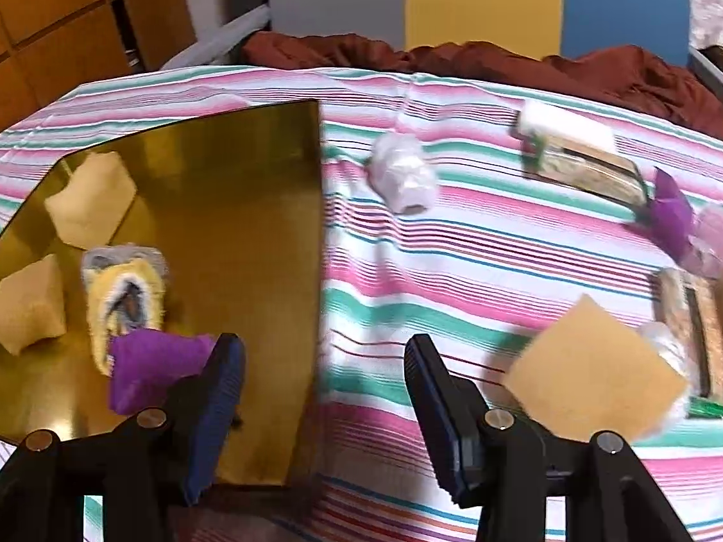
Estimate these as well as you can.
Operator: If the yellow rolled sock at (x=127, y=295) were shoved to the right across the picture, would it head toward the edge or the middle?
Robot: the middle
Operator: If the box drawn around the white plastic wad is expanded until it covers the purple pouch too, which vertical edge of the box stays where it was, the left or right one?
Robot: right
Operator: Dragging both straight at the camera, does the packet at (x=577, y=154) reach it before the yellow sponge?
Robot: no
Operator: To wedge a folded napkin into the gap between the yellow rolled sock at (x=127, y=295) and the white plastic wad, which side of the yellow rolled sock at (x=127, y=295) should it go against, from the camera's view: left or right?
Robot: right
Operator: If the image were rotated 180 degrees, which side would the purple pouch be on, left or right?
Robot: right
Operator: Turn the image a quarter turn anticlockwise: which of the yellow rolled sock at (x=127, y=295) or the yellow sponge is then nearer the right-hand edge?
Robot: the yellow sponge
